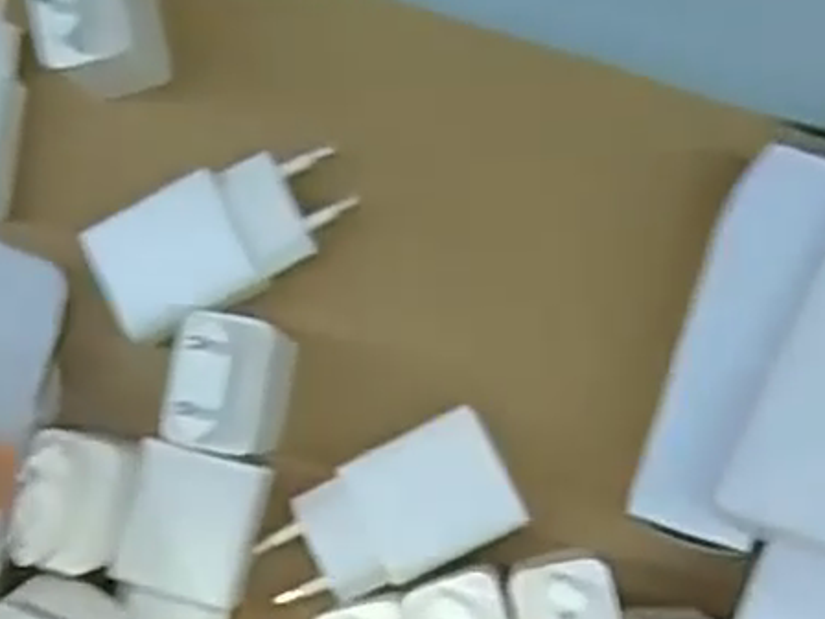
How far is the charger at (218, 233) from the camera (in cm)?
41.9
